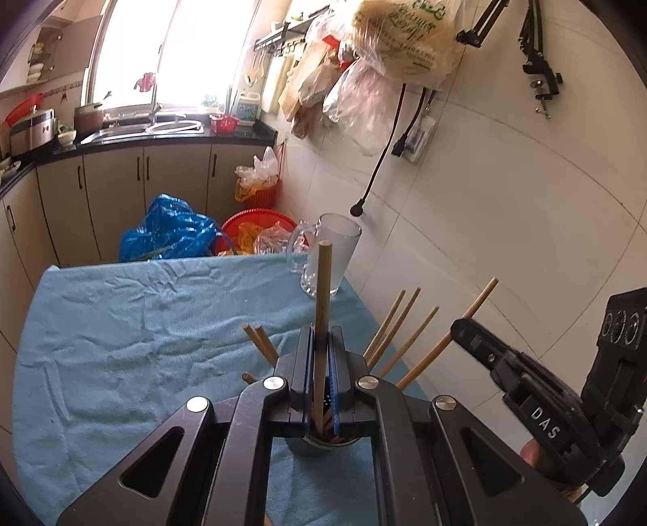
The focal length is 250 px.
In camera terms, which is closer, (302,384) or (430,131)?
(302,384)

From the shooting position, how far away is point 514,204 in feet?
1.064

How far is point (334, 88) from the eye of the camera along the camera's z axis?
19.04 inches

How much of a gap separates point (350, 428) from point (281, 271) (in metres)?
0.464

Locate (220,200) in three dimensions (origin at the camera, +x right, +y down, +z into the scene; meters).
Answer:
(-0.563, -0.389, 1.278)

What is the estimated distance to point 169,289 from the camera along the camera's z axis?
1.269 feet

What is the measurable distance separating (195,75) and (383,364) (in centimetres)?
187.6

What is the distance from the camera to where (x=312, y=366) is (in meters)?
0.090

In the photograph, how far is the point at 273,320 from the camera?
1.354ft

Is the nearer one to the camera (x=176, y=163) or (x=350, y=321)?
(x=350, y=321)

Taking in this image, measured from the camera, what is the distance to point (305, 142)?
3.019ft

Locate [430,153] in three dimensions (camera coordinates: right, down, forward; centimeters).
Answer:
(23.7, -25.2, 46.0)

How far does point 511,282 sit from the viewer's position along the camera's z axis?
0.345 meters

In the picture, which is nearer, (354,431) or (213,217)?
(354,431)

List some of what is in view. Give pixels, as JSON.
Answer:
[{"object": "chopstick", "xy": [322, 283]}]

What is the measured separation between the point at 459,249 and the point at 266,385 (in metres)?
0.471

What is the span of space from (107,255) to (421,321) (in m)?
1.623

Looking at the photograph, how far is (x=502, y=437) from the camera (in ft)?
1.059
